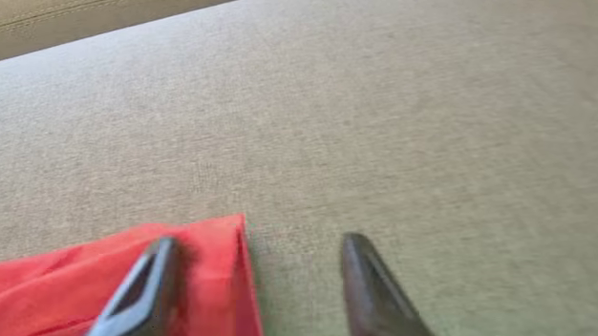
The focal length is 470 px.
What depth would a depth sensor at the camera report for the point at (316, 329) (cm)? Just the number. 14.5
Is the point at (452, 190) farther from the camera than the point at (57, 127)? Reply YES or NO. NO
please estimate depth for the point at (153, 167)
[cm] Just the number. 20.0
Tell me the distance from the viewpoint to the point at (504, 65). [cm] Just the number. 21.8
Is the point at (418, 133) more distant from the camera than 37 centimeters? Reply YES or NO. NO
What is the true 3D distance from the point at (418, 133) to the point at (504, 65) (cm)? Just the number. 5.9
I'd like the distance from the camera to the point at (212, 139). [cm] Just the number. 20.6
